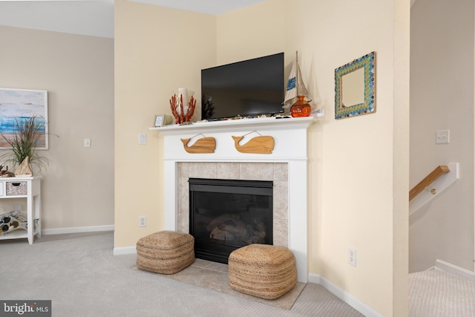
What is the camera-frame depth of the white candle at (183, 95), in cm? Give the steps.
Edges: (182, 87), (184, 105)
Physical size across the line of sight: about 18.1 cm
Size in pixels = sqrt((184 - 182)^2 + (105 - 87)^2) = 18 px
Focal length: about 300 px
Distance = focal length * physical size / size in pixels = 300 * 18.1 / 18 = 301.7 cm
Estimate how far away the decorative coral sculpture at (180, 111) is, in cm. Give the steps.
Edges: (180, 94), (180, 124)
Physical size across the line of sight: about 30.2 cm
Size in pixels = 124 - 94 = 30 px
Distance = focal length * physical size / size in pixels = 300 * 30.2 / 30 = 302.0 cm
